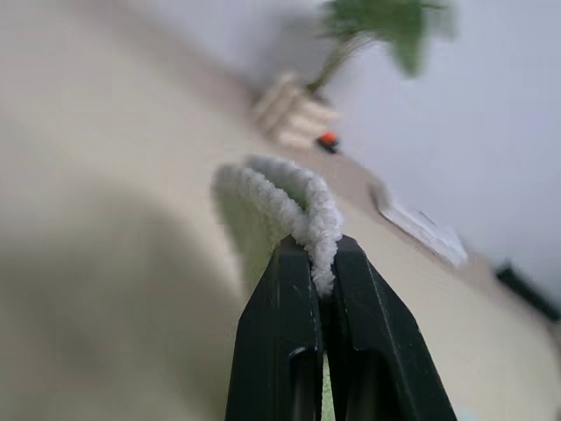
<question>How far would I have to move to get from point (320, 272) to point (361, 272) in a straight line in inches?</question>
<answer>0.3 inches.</answer>
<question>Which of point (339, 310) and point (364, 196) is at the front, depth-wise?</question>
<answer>Point (339, 310).</answer>
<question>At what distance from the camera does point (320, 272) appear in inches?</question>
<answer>2.8 inches.</answer>
